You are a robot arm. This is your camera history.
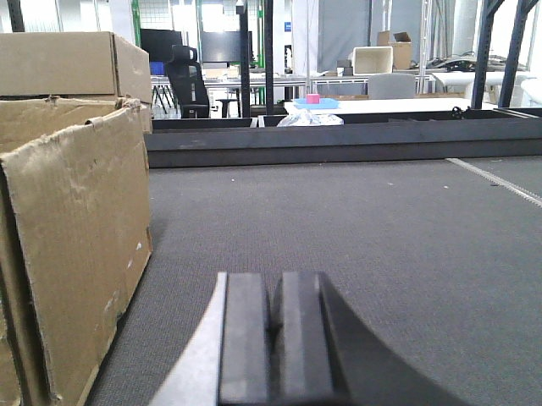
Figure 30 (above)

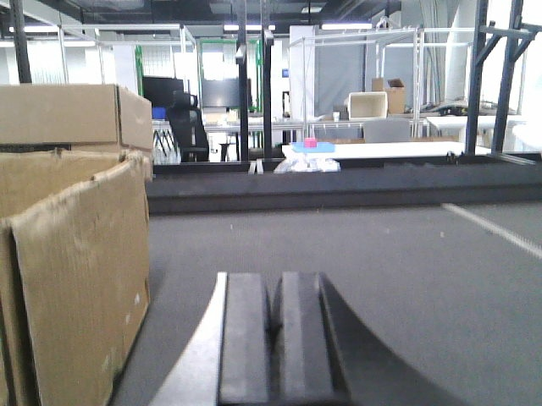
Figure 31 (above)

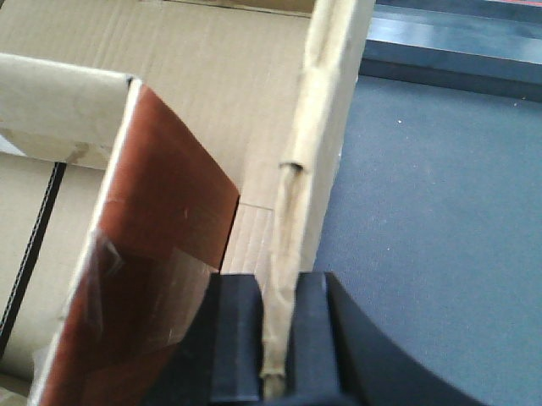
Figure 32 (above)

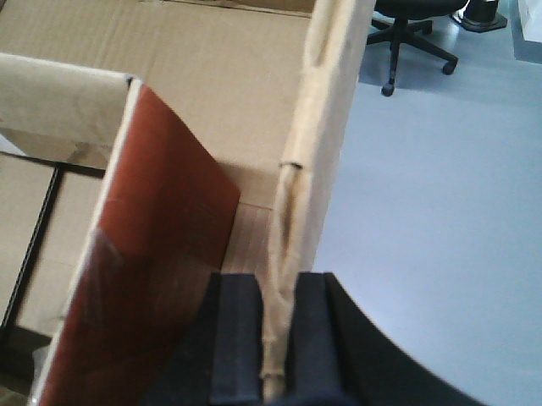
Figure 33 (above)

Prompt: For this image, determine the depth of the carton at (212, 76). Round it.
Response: 31cm

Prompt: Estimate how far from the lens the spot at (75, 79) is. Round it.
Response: 21cm

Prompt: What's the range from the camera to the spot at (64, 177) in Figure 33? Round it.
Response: 30cm

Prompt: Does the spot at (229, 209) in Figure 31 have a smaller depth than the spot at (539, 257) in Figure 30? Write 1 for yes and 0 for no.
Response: 0

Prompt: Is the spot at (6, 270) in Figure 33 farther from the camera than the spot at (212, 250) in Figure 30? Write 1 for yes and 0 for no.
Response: 0

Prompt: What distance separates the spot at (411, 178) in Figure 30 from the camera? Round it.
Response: 84cm

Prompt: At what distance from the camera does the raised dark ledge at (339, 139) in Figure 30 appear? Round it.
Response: 102cm

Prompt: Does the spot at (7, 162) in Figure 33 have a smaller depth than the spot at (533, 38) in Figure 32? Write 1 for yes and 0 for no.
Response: 1

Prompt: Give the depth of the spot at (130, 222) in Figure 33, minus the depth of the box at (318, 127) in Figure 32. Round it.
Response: 8cm

